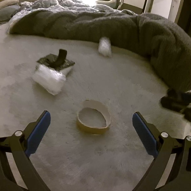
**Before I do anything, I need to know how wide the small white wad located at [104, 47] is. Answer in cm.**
3.6 centimeters

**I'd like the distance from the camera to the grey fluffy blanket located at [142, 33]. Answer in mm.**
254 millimeters

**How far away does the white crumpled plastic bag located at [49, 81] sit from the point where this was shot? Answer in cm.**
15.9 centimeters

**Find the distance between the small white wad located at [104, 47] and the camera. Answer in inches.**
10.8 inches

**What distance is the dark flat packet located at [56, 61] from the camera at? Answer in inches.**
8.2 inches

